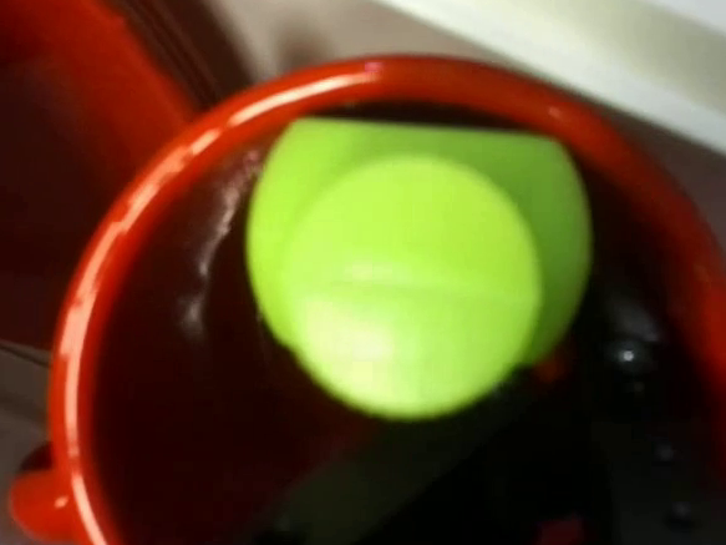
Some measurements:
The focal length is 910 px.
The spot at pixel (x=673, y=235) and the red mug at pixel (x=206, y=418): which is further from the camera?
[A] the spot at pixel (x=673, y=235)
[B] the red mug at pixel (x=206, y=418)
[B]
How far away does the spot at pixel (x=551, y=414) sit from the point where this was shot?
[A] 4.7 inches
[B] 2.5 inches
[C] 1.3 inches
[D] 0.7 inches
[A]
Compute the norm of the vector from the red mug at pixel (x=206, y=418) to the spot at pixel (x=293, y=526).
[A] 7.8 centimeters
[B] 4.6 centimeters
[A]
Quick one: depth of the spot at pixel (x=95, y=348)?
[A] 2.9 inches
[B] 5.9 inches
[B]
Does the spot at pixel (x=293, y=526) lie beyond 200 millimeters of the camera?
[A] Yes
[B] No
[B]
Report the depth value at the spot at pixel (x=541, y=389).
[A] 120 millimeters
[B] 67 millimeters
[A]
